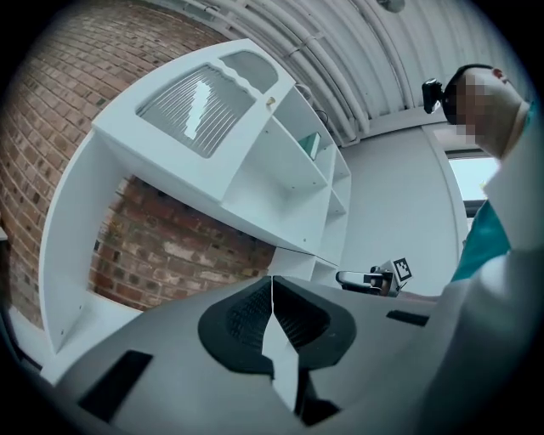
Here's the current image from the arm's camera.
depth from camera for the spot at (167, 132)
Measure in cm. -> 16.8 cm
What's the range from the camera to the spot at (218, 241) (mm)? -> 534 mm
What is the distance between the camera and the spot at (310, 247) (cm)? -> 45.1 cm
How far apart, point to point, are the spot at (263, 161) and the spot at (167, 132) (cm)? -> 42.9 cm
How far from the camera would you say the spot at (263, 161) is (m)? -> 0.556 m
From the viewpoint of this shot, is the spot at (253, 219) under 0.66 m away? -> yes
